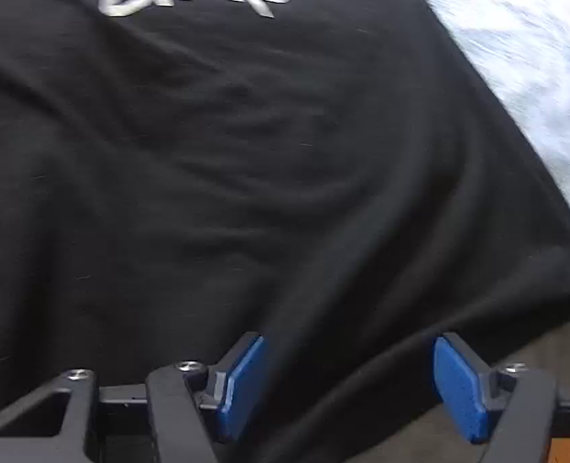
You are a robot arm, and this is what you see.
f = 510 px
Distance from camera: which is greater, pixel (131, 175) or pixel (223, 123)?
Pixel (223, 123).

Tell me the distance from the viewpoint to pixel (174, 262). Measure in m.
0.204 meters.

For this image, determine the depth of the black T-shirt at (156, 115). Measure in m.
0.236 meters.

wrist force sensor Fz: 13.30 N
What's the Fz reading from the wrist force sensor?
The wrist force sensor reads 13.30 N on Fz.

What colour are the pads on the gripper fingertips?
blue

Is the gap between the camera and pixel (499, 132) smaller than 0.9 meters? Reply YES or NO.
YES.

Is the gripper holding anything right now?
No, the jaws are open with nothing gripped between them.

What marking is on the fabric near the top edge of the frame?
partial white lettering or print

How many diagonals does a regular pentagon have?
A regular pentagon has five diagonals.

